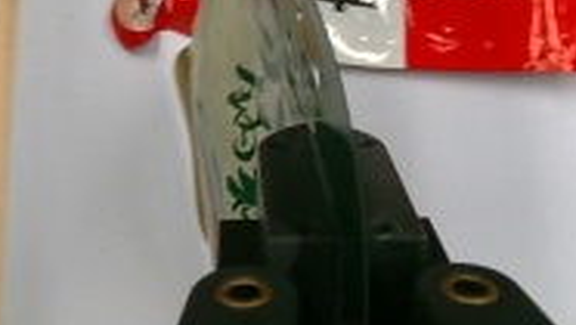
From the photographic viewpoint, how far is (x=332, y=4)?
0.267 m

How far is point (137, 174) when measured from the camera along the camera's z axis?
251 mm

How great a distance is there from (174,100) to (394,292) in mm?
193

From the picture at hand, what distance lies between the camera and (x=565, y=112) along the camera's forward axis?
274 millimetres

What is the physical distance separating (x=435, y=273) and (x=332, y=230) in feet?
0.041

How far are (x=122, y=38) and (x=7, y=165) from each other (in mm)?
65

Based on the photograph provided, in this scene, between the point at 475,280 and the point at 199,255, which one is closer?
the point at 475,280

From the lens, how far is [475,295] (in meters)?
0.072

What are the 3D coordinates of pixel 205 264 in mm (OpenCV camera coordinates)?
(-30, 37, 244)

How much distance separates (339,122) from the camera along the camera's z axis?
0.090 m

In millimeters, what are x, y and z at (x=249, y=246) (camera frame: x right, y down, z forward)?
(-5, 11, 88)

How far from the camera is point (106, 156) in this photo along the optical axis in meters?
0.252

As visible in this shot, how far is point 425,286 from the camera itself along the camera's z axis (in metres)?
0.072

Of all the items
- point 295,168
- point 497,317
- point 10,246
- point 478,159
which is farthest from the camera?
point 478,159

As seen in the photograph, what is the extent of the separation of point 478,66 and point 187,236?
13.1 cm

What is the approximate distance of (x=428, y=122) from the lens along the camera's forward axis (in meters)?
0.267

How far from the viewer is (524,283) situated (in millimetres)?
256

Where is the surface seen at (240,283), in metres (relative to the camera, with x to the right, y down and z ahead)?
(-0.005, 0.013, 0.071)

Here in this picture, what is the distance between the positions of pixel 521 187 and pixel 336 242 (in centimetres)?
20.5

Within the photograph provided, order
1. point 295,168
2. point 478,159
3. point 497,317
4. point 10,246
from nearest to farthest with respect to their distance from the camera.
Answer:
point 497,317
point 295,168
point 10,246
point 478,159

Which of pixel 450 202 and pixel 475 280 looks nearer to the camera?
pixel 475 280

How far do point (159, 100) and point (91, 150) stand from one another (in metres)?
0.032

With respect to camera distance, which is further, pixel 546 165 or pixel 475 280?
pixel 546 165
